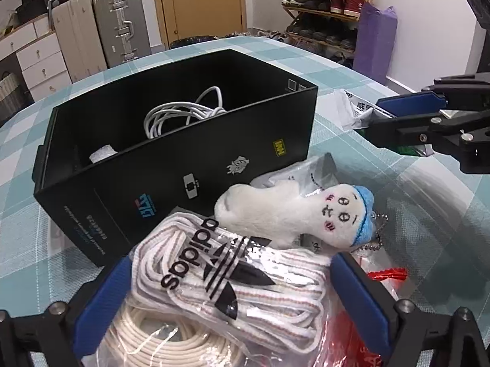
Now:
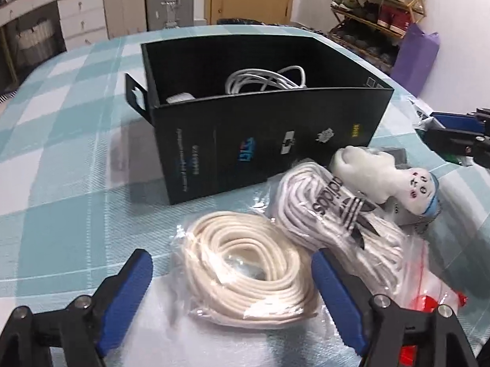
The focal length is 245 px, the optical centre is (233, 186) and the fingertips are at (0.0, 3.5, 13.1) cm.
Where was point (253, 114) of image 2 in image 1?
[141, 169]
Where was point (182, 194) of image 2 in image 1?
[102, 257]
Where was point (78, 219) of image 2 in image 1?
[30, 289]
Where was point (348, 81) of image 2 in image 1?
[268, 90]
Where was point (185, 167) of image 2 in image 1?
[90, 235]
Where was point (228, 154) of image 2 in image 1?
[128, 215]
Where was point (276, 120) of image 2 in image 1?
[171, 167]
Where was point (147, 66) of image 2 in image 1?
[49, 137]
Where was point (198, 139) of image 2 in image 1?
[89, 210]
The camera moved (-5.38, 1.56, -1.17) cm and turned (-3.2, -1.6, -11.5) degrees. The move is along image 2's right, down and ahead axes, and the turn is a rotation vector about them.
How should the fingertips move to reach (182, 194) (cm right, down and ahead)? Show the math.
Same point in image 1: (102, 257)
Lens distortion: too large to triangulate
Depth ≈ 15.2 cm
Right of the camera = (x - centre x) × depth / focal length = (182 - 233) × 15.2 / 245 = -3.2 cm
Down from the camera = (y - centre y) × depth / focal length = (194 - 186) × 15.2 / 245 = 0.5 cm
From the fingertips = (right, down, depth) - fingertips = (-3.2, 0.5, 15.2) - (0.0, 3.5, 13.1) = (-3.2, -3.0, 2.1) cm
Would the fingertips close on that exact spot? no
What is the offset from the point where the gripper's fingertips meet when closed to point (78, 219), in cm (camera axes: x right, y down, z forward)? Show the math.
Same point in image 1: (30, 289)
Lens distortion: too large to triangulate
Depth ≈ 14.3 cm
Right of the camera ≈ -10.6 cm
Down from the camera ≈ 2.3 cm
From the fingertips = (right, down, depth) - fingertips = (-10.6, 2.3, 14.3) - (0.0, 3.5, 13.1) = (-10.6, -1.2, 1.2) cm
Would the fingertips close on that exact spot? no
